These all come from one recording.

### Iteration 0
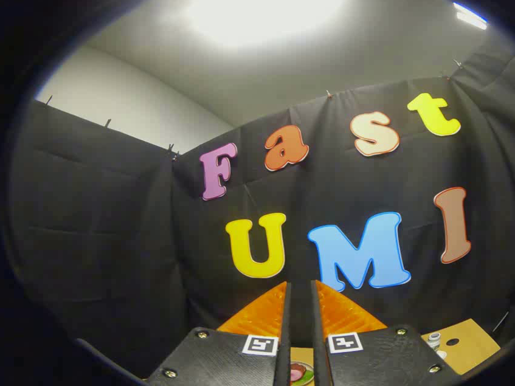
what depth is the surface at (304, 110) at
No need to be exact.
871 mm
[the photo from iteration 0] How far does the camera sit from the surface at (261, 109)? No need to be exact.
2660 mm
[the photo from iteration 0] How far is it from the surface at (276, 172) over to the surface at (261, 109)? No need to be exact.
2206 mm

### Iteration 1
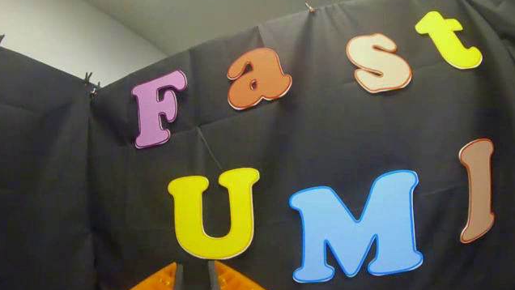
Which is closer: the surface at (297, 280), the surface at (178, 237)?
The surface at (297, 280)

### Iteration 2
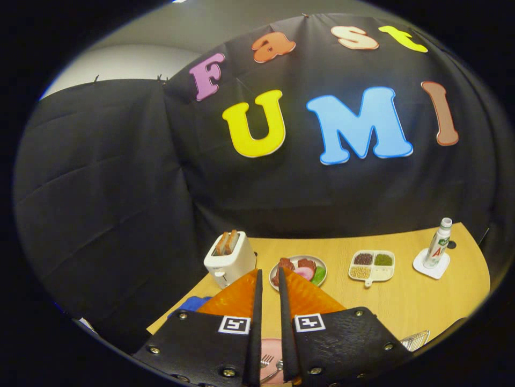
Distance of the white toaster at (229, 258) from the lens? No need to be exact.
515 mm
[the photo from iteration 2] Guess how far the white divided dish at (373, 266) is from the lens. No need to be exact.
451 mm

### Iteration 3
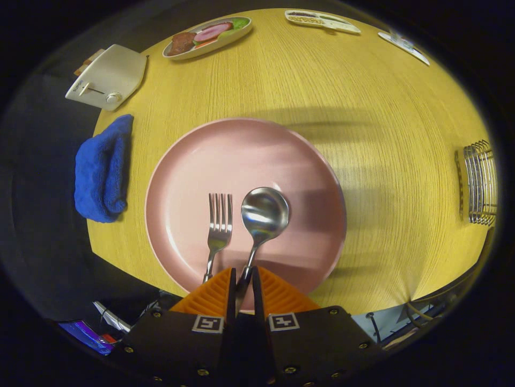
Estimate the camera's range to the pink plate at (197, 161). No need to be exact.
171 mm

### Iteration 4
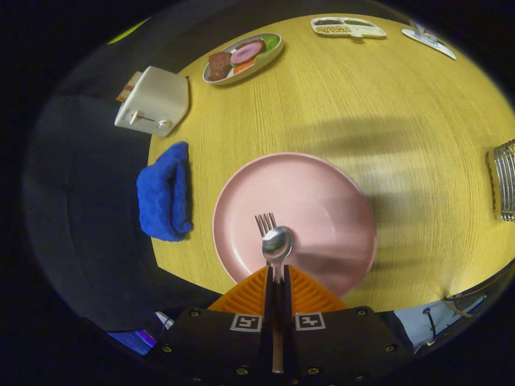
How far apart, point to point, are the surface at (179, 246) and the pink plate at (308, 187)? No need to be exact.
300 mm
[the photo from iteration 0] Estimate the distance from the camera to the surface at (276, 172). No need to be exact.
870 mm
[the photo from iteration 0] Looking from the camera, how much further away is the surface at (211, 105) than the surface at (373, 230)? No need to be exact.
1943 mm
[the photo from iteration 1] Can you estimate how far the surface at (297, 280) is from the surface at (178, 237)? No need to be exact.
416 mm
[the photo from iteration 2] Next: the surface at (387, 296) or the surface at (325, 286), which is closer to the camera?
The surface at (387, 296)
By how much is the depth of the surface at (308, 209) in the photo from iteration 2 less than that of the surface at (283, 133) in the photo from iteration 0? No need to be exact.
162 mm
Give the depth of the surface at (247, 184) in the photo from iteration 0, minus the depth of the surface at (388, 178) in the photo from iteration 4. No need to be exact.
809 mm
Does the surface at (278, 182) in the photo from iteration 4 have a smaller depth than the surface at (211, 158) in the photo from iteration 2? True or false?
True
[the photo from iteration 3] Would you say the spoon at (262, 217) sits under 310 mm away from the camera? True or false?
True
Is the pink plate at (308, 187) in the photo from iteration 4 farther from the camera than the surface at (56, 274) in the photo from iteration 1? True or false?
False
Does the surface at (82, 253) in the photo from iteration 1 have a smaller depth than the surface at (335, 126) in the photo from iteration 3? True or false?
False
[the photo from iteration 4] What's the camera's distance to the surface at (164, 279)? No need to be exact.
626 mm
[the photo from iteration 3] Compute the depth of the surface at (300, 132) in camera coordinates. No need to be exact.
156 mm
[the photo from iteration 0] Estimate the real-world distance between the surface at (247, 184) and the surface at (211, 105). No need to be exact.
2174 mm
